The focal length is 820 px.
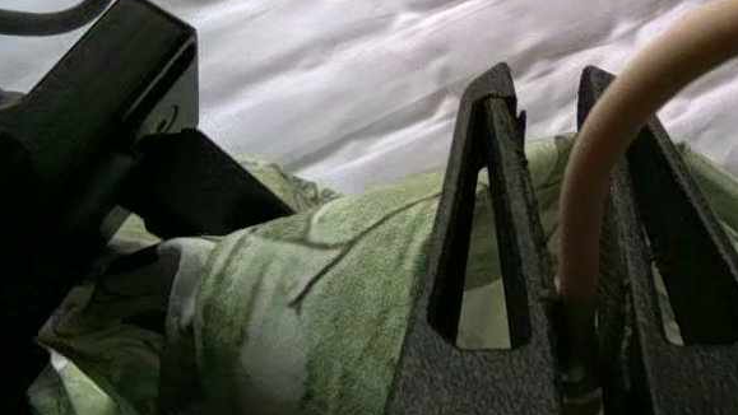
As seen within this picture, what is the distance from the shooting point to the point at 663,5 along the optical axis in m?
0.522

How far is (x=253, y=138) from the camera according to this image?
524mm

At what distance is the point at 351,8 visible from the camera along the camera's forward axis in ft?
1.757

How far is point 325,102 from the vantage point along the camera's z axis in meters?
0.524

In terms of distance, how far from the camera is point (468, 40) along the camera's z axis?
52.7 cm

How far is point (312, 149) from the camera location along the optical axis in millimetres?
520
